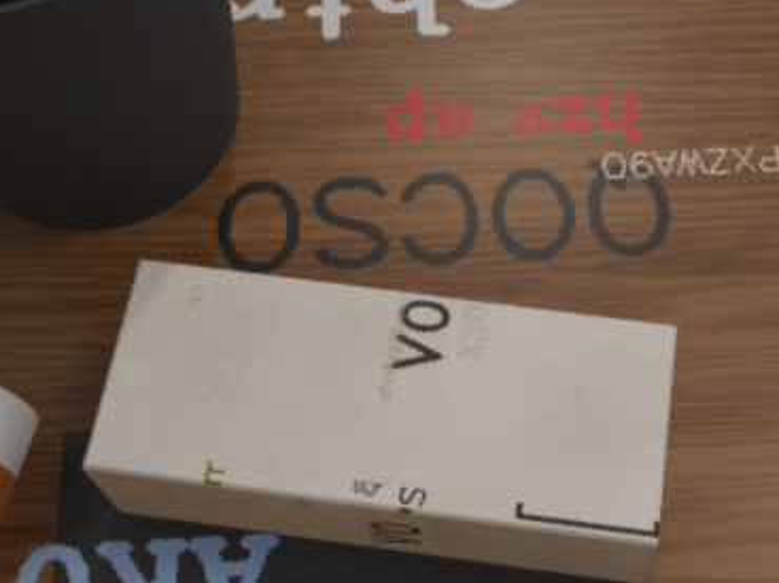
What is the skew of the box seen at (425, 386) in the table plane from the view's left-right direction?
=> About 10 degrees
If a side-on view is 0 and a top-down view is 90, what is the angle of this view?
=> About 64 degrees
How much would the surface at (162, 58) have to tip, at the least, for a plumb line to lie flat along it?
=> About 4 degrees
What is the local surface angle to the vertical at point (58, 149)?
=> About 4 degrees
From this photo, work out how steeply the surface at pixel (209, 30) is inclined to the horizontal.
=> About 86 degrees
